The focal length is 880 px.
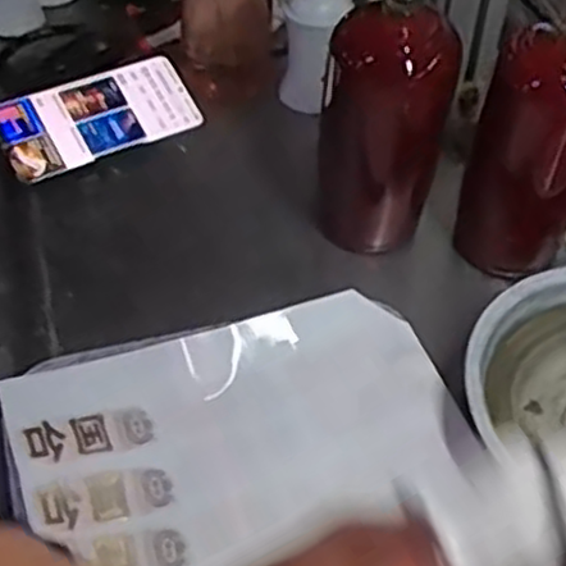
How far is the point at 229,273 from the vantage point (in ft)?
2.009

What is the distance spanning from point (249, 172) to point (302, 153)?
0.048 m

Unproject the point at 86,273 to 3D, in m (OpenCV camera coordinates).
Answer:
(-0.136, -0.007, 0.605)

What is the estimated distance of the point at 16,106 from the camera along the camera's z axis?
25.73 inches

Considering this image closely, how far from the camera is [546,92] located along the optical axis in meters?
0.532

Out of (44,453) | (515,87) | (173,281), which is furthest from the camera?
(173,281)

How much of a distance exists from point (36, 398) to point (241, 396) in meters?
0.120

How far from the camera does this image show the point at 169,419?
523 millimetres

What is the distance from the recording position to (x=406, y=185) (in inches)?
23.92

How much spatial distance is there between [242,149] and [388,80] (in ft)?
0.607

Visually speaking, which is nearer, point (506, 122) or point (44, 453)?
point (44, 453)

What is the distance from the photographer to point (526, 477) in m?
0.157

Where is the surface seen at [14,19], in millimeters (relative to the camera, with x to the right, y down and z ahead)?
(-236, -232, 772)

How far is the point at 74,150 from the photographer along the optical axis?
66.0 centimetres

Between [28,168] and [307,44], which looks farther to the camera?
[307,44]

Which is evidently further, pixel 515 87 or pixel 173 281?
pixel 173 281

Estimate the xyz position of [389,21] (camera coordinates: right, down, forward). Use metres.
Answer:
(0.064, -0.156, 0.523)

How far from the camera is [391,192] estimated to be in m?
0.611

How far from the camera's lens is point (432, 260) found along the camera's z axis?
64.3 cm

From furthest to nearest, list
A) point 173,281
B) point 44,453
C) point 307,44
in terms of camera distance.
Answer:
point 307,44
point 173,281
point 44,453

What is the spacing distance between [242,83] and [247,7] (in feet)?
0.214

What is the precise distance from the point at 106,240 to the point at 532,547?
511mm

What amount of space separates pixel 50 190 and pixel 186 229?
0.104 metres
